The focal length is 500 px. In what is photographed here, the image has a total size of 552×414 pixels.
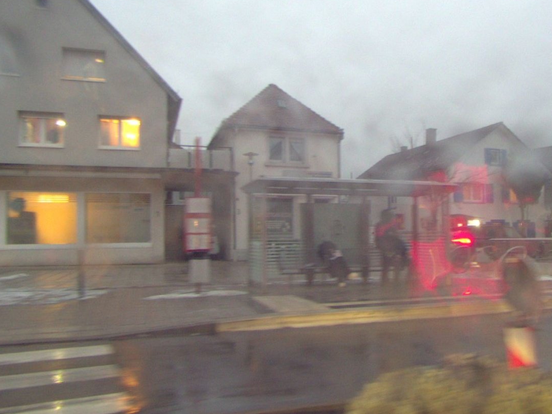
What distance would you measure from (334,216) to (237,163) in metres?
12.6

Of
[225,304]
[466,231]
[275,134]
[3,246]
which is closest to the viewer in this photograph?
[225,304]

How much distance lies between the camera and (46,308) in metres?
8.58

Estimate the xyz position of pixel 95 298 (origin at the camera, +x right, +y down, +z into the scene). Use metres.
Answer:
(-3.33, 1.65, 9.62)

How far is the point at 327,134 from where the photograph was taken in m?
26.1

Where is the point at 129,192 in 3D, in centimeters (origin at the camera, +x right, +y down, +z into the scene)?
(-640, -61, 2280)

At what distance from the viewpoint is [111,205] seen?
22.6m

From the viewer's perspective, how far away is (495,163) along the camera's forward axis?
30.8 meters

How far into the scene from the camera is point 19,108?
2206 centimetres

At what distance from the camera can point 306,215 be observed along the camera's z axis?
1233 cm

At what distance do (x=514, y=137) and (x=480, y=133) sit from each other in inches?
112

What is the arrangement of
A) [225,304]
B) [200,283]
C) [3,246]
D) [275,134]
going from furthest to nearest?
[275,134]
[3,246]
[200,283]
[225,304]

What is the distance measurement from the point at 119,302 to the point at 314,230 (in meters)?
5.14

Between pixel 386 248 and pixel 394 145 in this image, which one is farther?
pixel 394 145

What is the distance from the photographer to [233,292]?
1012cm

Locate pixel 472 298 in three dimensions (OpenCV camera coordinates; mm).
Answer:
(3488, 1563, 8597)

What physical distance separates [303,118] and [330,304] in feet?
60.6

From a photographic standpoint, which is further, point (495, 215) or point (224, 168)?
point (495, 215)

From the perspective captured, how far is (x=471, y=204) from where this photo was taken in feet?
99.0

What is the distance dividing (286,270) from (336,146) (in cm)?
1551

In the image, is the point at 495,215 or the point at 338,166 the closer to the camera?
the point at 338,166

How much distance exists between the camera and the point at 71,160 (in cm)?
2216

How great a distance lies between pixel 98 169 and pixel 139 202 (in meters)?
2.40
